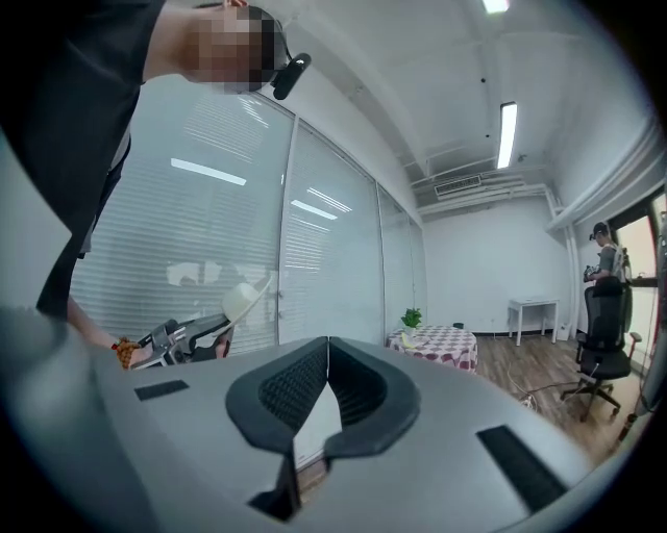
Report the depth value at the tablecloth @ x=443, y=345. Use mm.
995 millimeters

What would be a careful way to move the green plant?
Lift it from its base, keeping it upright.

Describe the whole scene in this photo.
A dark gripper is in the foreground of a white room with large glass panels with blinds along one side. A person leans in from the left holding a gripper-like device, and another person stands by a black office chair on the right. Further back there are a checked cloth-covered table with a green plant and a small white table.

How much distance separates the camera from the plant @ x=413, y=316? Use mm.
1325 millimeters

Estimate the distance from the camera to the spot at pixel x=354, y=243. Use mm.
1199 millimeters

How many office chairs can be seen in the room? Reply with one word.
One

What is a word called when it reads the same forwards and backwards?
It is called a palindrome.

